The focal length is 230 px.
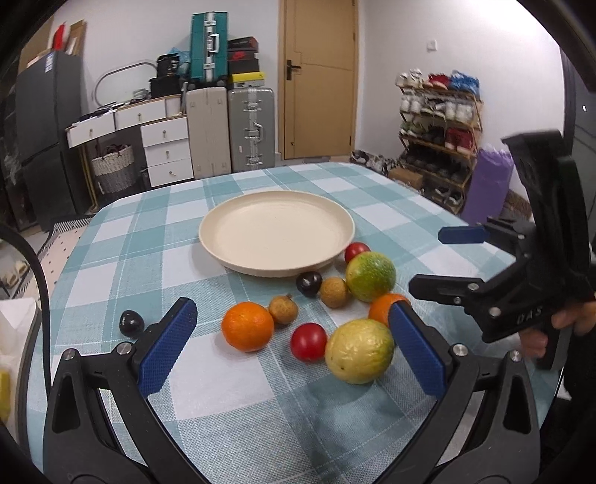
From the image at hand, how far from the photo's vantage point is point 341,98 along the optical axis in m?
2.485

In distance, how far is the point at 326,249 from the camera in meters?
0.318

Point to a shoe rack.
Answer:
(438, 120)

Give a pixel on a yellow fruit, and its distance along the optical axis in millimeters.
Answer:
[360, 351], 144 millimeters

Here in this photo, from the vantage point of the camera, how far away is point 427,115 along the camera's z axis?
4.912 feet

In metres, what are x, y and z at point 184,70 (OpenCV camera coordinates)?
(-0.928, -1.398, 1.440)

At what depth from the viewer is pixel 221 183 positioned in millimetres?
564

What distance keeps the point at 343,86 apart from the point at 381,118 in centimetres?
63.4

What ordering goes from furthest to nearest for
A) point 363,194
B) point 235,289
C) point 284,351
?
1. point 363,194
2. point 235,289
3. point 284,351

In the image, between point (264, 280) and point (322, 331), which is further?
point (264, 280)

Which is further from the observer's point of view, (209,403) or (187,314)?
(209,403)

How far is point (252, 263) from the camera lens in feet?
0.974

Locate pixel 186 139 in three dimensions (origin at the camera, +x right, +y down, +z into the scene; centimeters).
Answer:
(-89.0, -78.5, 166.5)

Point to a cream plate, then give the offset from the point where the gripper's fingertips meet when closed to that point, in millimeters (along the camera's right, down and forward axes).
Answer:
(276,227), offset (-25, -44, 239)

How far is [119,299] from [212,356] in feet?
0.524

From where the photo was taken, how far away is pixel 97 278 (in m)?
0.252

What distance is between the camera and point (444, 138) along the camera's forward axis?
149.1 centimetres

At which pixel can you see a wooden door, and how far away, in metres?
(320, 82), 2.289 metres

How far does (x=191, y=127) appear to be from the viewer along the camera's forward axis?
5.312 ft

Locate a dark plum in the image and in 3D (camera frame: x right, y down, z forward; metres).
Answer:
[308, 284], at (0.018, 0.056, 0.248)

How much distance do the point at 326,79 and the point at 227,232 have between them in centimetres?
272.6

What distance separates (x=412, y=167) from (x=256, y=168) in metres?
1.463

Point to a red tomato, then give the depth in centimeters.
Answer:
(308, 341), 17.6 centimeters
